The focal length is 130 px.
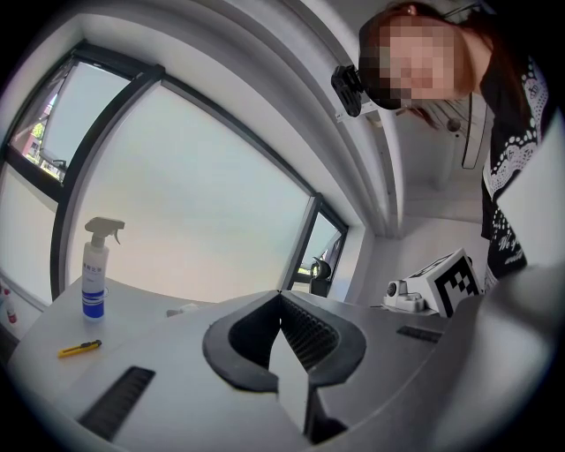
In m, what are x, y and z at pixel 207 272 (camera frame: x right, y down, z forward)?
(-0.473, 0.298, 0.771)

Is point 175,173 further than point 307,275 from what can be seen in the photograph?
No

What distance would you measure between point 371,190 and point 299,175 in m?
0.79

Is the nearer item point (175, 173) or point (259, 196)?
point (175, 173)

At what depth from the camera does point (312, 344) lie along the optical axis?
0.219ft

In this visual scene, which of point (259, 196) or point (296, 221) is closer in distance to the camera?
point (259, 196)

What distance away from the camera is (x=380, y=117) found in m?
0.58

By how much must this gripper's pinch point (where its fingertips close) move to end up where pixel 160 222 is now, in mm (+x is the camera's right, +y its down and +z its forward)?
(-655, -72, 465)

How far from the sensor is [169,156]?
558 millimetres

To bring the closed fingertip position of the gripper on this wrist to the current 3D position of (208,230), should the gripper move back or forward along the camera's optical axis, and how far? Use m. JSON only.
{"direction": "forward", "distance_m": 0.650}

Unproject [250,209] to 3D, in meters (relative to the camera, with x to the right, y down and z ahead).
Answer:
(-0.214, -0.119, 0.928)

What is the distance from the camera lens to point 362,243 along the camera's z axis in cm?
163.6

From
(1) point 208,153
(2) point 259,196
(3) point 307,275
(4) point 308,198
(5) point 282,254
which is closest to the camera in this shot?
(1) point 208,153

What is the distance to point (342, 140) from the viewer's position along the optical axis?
2.734ft

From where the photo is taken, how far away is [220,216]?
798 millimetres

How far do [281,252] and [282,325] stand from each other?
1.08 m

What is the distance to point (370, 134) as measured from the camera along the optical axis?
27.42 inches

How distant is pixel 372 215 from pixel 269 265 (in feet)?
5.20

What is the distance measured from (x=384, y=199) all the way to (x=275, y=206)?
117.3cm

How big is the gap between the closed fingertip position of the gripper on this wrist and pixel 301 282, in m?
1.41

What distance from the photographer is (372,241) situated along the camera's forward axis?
7.084 ft

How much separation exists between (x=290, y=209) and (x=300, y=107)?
2.599ft

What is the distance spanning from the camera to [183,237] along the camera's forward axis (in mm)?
664

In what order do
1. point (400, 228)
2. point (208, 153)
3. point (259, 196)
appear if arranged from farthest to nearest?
point (400, 228), point (259, 196), point (208, 153)

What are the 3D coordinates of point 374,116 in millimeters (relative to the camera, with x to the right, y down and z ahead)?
(603, -701, 598)

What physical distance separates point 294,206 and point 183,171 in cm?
90.5

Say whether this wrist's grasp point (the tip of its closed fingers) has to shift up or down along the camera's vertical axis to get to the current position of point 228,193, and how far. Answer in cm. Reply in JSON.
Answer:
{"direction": "up", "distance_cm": 26.4}
